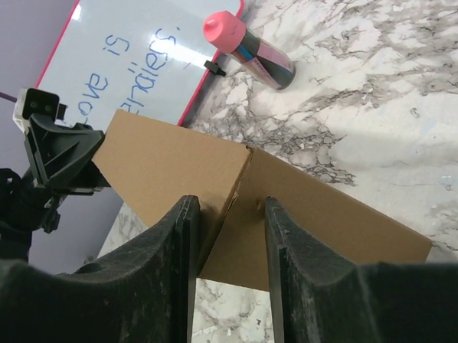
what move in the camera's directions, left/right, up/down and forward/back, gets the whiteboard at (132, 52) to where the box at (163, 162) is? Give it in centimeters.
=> right by 16.5 cm / down by 20.6 cm / back by 42.4 cm
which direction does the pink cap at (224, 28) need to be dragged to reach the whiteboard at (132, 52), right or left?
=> left
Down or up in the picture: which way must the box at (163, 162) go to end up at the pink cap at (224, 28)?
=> up
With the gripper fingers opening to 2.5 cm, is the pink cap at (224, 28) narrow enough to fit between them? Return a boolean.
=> false
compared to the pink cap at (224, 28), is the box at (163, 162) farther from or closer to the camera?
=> closer
